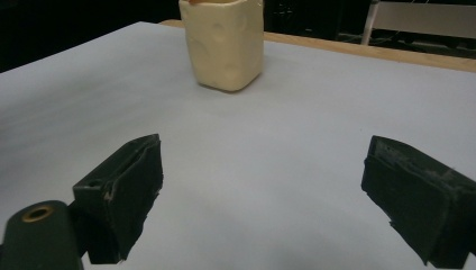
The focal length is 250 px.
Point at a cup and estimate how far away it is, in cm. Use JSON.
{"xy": [222, 23], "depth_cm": 26.3}
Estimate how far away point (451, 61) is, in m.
0.379
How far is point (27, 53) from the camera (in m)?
0.669
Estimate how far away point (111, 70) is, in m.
0.415
